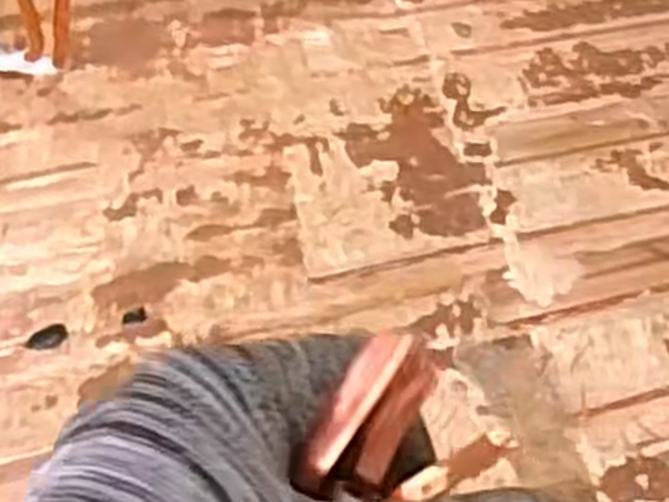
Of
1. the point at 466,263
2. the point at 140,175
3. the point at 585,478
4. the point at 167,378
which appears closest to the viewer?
the point at 167,378

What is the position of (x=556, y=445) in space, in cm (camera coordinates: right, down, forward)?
(8.0, 7.0, 37.3)

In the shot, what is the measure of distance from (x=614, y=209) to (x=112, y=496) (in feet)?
1.024

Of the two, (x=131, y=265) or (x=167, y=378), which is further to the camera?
(x=131, y=265)

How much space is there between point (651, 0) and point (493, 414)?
296 mm

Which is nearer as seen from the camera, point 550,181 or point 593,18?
point 550,181

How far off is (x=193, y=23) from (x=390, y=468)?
401 mm

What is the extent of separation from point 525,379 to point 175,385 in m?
0.221

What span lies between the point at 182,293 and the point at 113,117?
0.122 metres

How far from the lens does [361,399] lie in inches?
8.33

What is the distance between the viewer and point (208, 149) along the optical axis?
19.71 inches

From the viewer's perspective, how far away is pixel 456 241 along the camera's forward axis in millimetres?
447

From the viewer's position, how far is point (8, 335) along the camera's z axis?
43.8 centimetres

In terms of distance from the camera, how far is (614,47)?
53.4 cm

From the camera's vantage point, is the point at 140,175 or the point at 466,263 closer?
the point at 466,263

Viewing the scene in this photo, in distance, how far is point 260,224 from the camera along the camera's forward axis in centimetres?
46.5

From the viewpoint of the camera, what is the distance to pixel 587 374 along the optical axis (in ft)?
1.285

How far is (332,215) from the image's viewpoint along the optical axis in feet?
1.524

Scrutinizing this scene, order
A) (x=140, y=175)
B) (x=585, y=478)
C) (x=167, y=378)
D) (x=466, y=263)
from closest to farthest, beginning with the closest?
(x=167, y=378) → (x=585, y=478) → (x=466, y=263) → (x=140, y=175)

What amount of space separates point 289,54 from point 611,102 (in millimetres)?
170

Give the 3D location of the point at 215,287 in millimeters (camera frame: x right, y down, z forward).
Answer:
(-45, 14, 441)

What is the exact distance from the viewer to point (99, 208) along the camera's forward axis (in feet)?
1.574

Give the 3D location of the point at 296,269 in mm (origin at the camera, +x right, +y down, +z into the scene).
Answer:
(-14, 7, 446)
